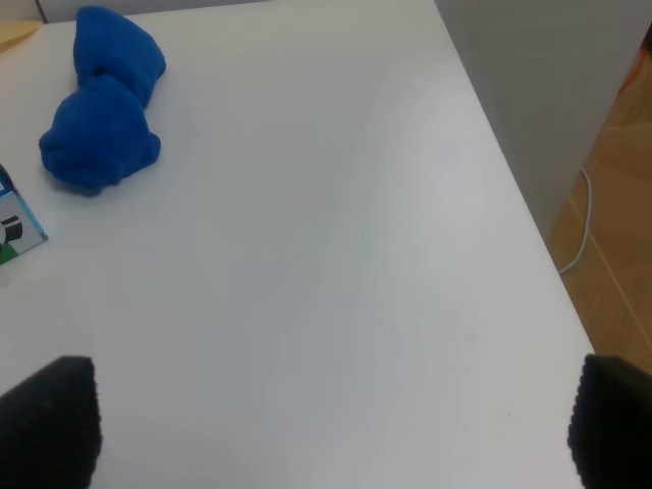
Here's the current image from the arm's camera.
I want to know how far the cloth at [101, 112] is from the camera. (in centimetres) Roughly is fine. 46 centimetres.
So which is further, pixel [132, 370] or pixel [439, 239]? Pixel [439, 239].
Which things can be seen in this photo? A white tabletop, a bunched-up blue cloth-like item, part of a small box or carton, a pale cable, a brown floor and two dark gripper parts are in view.
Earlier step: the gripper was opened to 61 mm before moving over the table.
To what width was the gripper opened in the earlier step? The gripper was opened to 61 mm.
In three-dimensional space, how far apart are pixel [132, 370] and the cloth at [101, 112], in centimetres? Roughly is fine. 20 centimetres.
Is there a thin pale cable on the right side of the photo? Yes, there is.
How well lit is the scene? The scene is evenly lit and fairly bright, with a soft sheen on the white surface.
